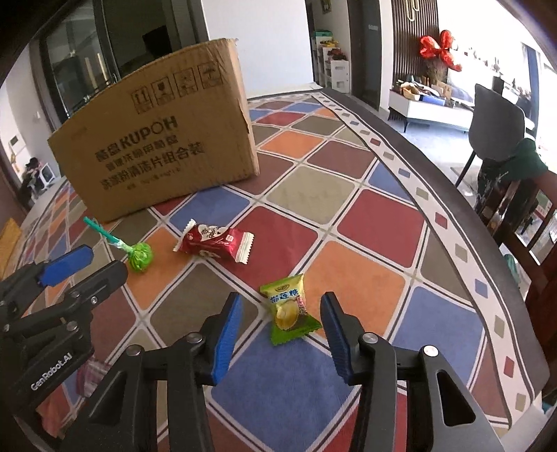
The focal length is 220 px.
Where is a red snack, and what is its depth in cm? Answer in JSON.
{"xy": [205, 240], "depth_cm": 15.3}
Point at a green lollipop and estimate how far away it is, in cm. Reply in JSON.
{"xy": [140, 255], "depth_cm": 15.3}
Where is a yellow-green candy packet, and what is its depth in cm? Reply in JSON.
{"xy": [292, 322], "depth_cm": 11.5}
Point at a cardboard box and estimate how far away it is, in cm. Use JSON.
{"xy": [167, 132], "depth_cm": 15.7}
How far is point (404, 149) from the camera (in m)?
0.236
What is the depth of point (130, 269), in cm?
16.9
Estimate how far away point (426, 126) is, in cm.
187.1
